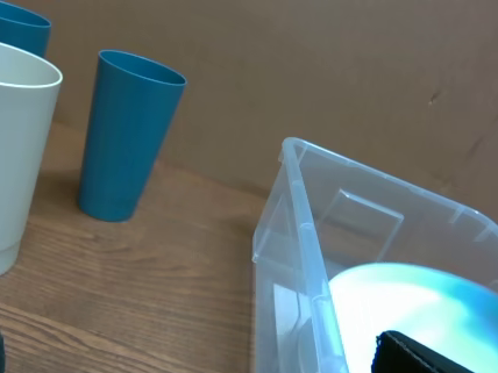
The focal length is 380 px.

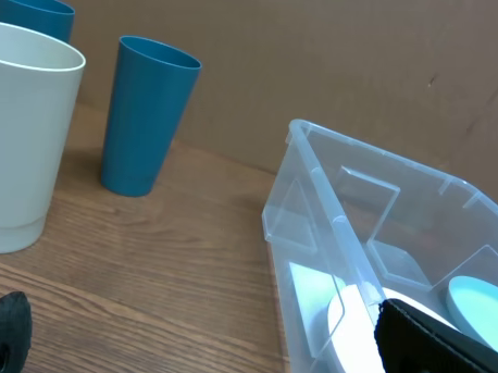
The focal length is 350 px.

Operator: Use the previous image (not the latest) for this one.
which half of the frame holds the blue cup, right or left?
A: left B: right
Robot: A: left
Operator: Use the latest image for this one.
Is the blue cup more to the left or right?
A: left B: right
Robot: A: left
